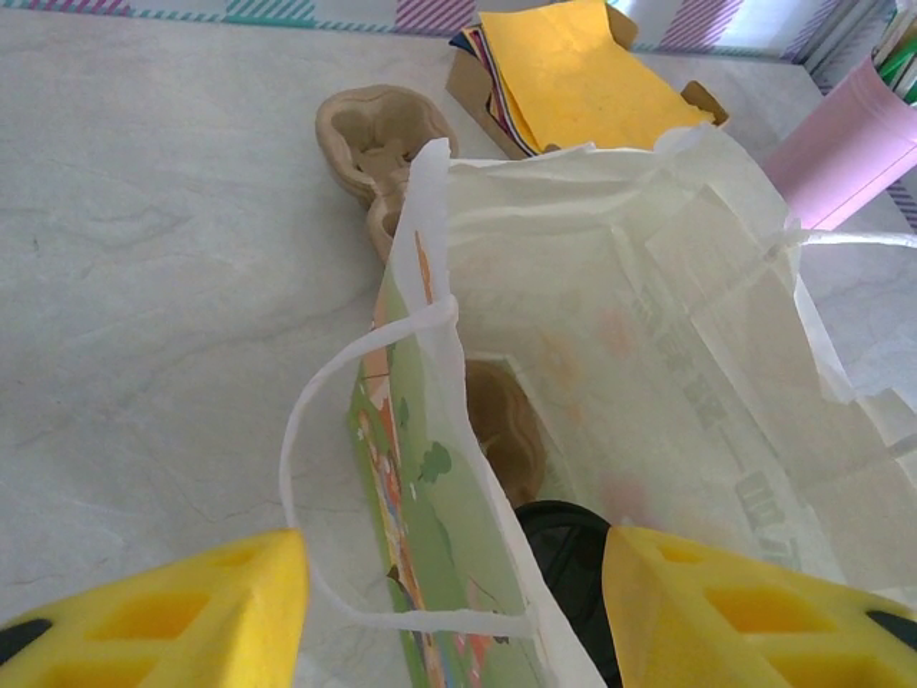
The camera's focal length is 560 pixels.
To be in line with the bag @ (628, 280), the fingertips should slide 8.4 cm right.
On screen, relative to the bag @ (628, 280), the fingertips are lower.
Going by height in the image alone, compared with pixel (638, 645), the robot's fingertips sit higher.
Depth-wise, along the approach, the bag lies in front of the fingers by 18.4 cm.
